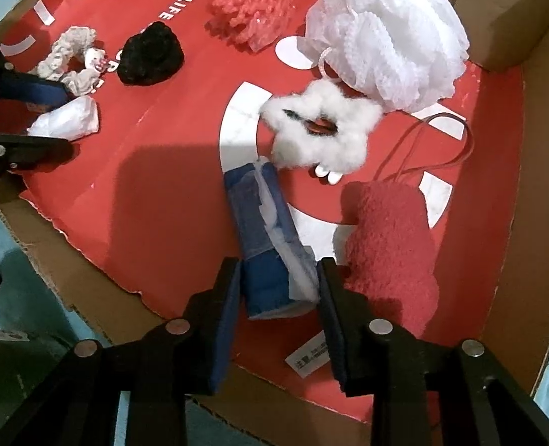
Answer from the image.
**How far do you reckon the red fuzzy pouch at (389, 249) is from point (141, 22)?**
about 241 mm

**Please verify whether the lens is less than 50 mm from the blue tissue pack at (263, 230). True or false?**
false

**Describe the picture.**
Black gripper fingers reach toward a blue and white packet in a cardboard box that also holds a fluffy white star-shaped item, a white mesh puff and some red and black soft items.

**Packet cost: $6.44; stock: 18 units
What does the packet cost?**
$6.44

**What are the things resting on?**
They are on a red surface with white markings inside a cardboard box.

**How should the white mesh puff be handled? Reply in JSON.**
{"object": "white mesh puff", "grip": "gentle pinch", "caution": "avoid snagging the mesh"}

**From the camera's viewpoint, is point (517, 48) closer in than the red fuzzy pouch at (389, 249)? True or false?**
false

